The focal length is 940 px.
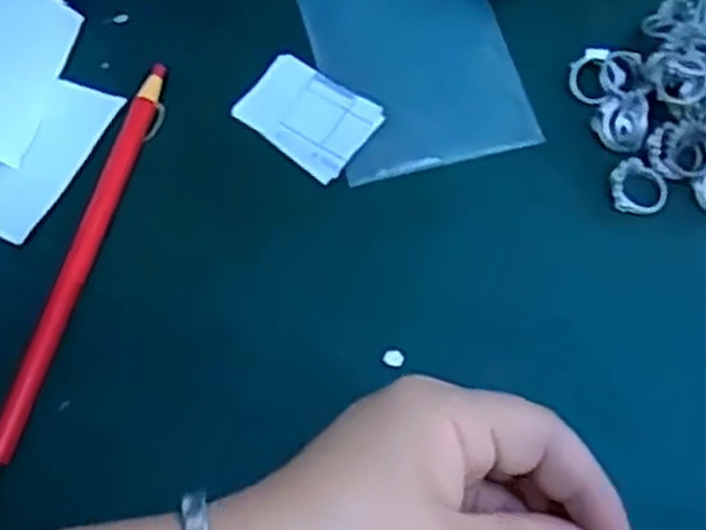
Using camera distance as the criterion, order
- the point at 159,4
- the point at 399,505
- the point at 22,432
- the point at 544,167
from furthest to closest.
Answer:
the point at 159,4 → the point at 544,167 → the point at 22,432 → the point at 399,505

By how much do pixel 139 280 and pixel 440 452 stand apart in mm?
155

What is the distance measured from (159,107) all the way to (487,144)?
0.440ft

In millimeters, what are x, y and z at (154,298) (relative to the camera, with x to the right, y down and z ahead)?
(-75, 13, 358)

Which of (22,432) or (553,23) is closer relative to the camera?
(22,432)

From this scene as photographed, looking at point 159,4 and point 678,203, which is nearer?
point 678,203

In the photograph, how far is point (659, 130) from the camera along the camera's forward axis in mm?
367

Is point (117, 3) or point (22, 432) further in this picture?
point (117, 3)

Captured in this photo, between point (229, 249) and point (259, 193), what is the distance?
2.6cm

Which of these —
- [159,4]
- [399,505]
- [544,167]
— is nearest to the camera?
[399,505]

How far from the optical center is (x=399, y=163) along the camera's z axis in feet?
1.214

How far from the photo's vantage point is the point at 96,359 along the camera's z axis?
34.7cm

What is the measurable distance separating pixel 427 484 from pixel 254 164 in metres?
0.173

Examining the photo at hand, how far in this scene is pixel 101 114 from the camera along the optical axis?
1.261ft

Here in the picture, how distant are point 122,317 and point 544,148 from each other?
17.6 cm

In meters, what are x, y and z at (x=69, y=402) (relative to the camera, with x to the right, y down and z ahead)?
(-0.102, 0.050, 0.341)

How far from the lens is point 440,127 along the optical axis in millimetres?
376

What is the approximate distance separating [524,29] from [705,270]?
127mm

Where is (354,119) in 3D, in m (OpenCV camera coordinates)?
(0.001, -0.058, 0.378)

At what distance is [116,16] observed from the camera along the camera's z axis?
40.6 cm

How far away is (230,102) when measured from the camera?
1.273ft

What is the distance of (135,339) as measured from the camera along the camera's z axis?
35.2 cm

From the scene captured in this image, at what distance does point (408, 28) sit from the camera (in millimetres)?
402
